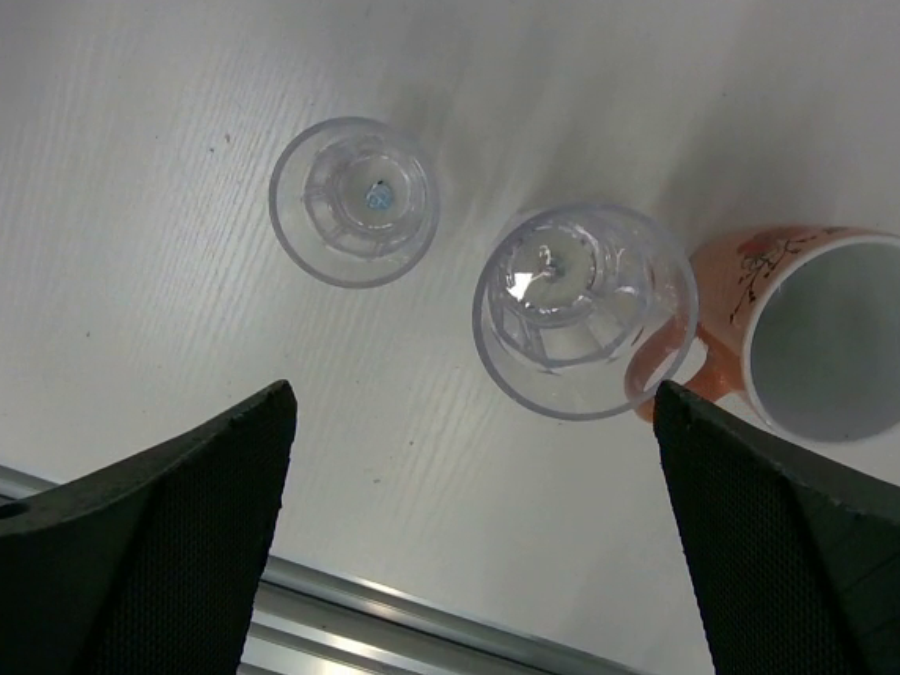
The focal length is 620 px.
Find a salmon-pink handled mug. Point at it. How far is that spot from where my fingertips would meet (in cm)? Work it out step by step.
Where the fingertips would meet: pixel (472, 393), depth ~ 14.9 cm
Salmon-pink handled mug: pixel (831, 324), depth ~ 27.8 cm
Forward = object depth - fingertip depth = 27.8 - 14.9 = 12.9 cm
Right of the fingertips ~ 16.2 cm
Down from the fingertips ~ -1.3 cm
Straight-line distance = sqrt(forward**2 + right**2 + down**2) = sqrt(12.9**2 + 16.2**2 + (-1.3)**2) = 20.7 cm
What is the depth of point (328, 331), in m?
0.314
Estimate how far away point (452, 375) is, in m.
0.323
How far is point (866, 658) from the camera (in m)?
0.069
